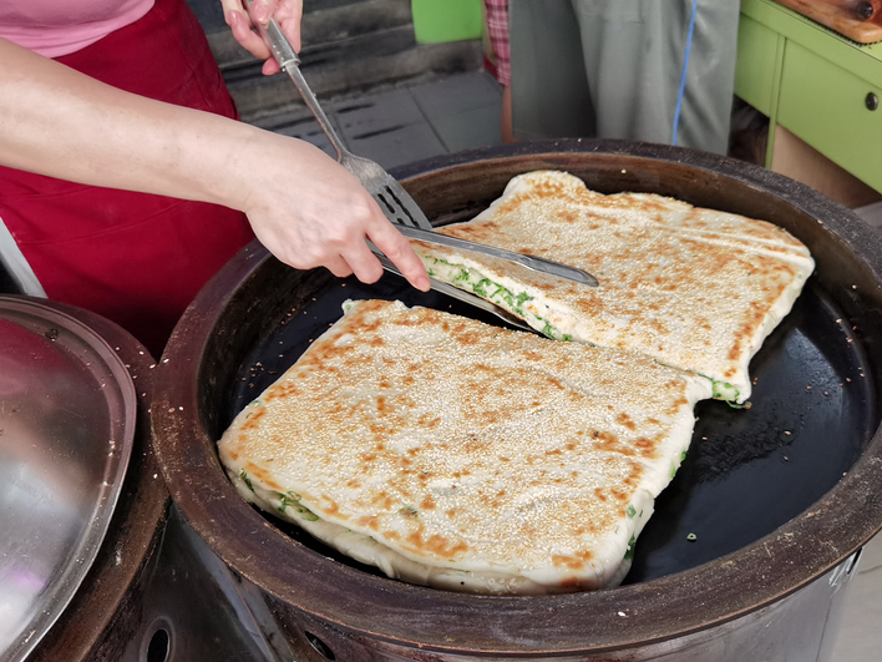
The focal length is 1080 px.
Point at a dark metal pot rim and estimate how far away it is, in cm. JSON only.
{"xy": [596, 607], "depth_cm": 76.9}
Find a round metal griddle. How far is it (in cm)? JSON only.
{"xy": [726, 484], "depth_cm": 91.8}
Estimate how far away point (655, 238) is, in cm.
112.7
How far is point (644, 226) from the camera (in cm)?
114.7
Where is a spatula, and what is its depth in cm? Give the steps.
Pixel: (398, 195)
Endpoints: (243, 0), (530, 329)
Size in the image = sqrt((530 - 243)**2 + (329 - 0)**2) = 437 px
Actual size ~ 44.3 cm
Distance = focal length * actual size / size in the image = 1080 * 44.3 / 437 = 109.5 cm
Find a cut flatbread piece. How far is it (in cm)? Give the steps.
Pixel: (466, 450)
Endpoints: (223, 435), (675, 465)
Size in the image = sqrt((675 - 223)**2 + (465 - 435)**2) = 453 px
Actual size ~ 39.3 cm
Distance = focal length * actual size / size in the image = 1080 * 39.3 / 453 = 93.7 cm
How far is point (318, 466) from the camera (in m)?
0.937
